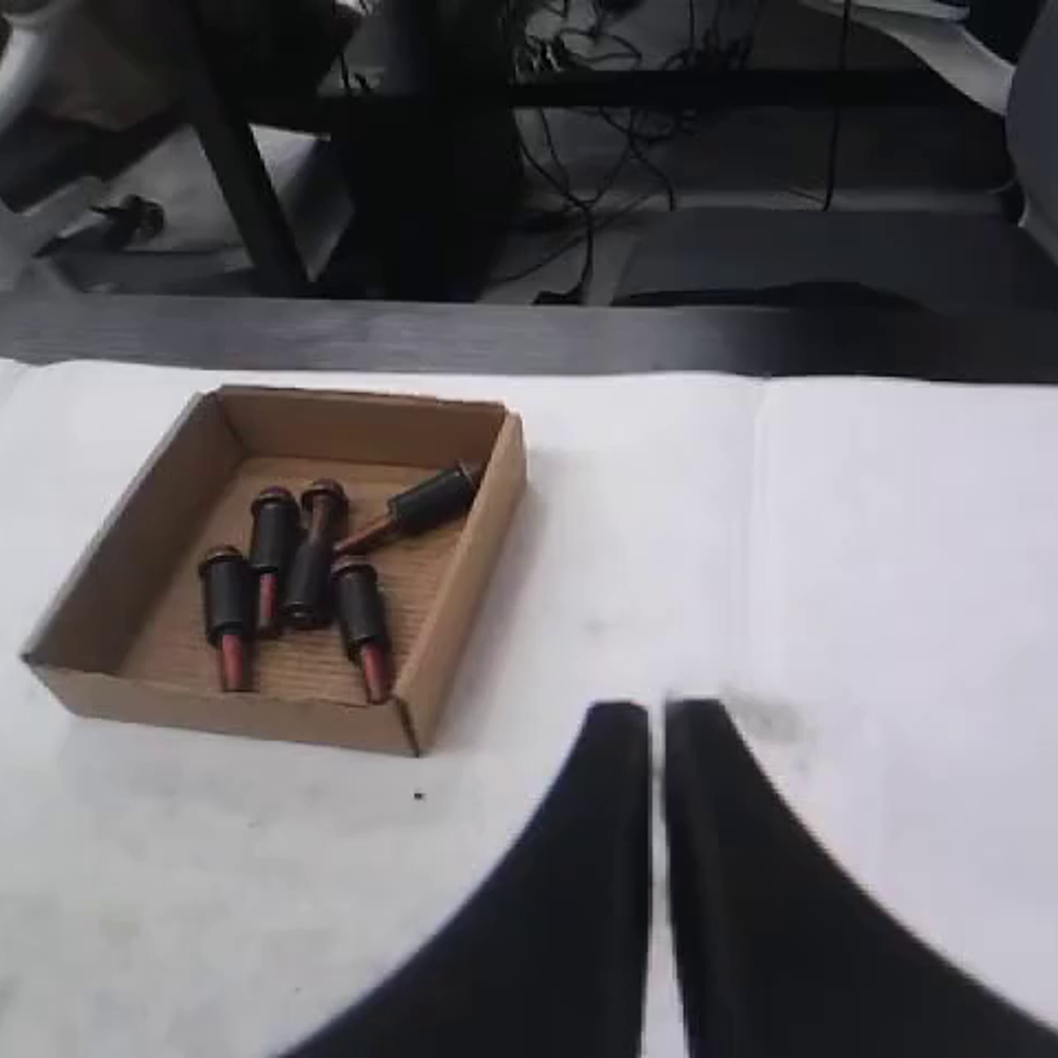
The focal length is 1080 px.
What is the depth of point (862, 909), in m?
0.077
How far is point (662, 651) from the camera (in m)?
0.432
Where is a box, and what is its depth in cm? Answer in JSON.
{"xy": [232, 702], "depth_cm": 39.7}
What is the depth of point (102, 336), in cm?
61.3
